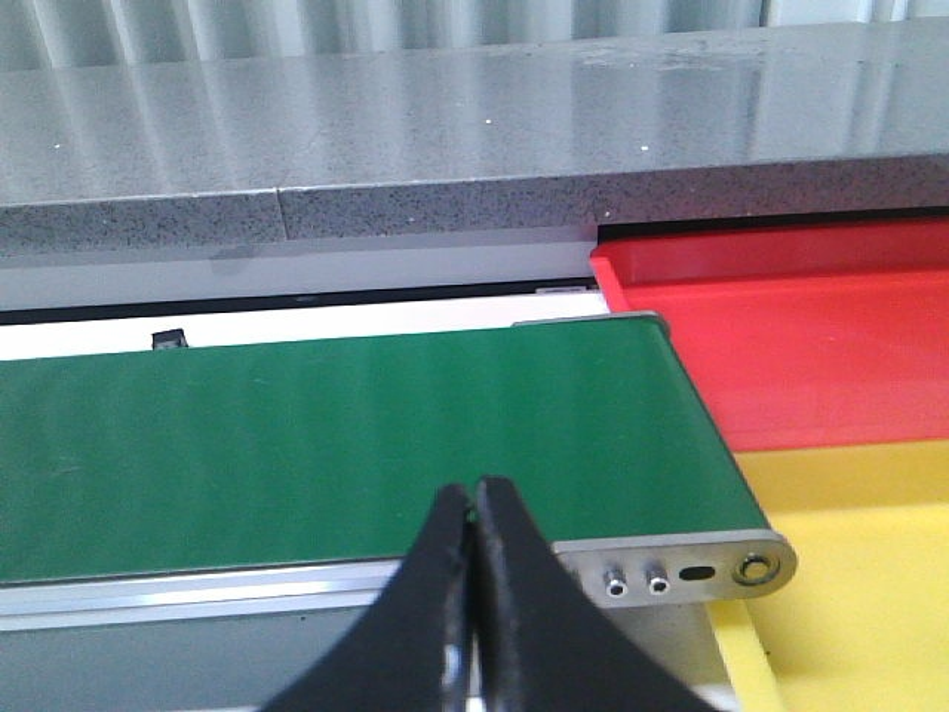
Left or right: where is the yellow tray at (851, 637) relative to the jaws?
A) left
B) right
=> B) right
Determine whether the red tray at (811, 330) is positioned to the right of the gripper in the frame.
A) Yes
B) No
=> A) Yes
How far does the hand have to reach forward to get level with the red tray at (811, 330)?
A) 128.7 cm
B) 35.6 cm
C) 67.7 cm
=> B) 35.6 cm
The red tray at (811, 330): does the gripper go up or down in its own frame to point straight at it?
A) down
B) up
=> A) down
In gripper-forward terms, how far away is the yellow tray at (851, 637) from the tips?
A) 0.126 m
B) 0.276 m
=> A) 0.126 m
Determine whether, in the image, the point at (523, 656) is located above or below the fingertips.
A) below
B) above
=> A) below
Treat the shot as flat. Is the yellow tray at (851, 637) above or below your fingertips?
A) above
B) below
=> B) below
